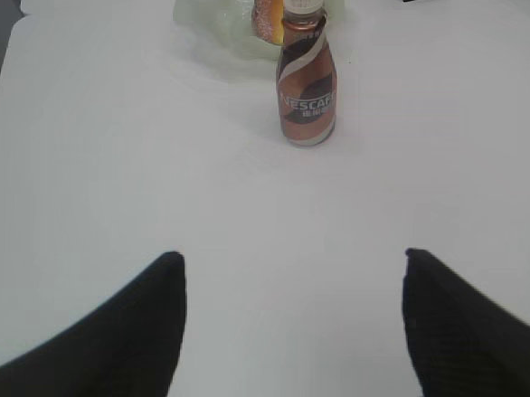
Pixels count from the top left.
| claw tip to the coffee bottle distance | 29 cm |
